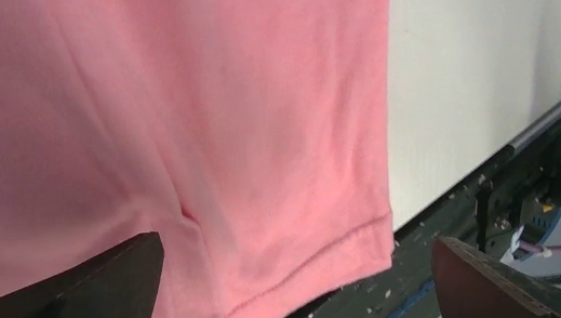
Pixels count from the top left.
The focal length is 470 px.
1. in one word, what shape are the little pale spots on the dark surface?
round
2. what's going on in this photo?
a piece of pink fabric lies over a white surface and a dark spotted one, with the dark tips of a gripper poking in at the bottom left and right.
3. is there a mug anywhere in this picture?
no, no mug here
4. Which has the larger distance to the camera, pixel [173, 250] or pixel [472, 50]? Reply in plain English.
Pixel [472, 50] lies farther out.
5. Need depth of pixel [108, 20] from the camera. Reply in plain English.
Roughly 133 millimeters from the viewpoint.
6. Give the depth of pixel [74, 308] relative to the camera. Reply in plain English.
Roughly 94 millimeters.
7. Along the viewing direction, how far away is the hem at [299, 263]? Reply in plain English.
220 millimeters or so.
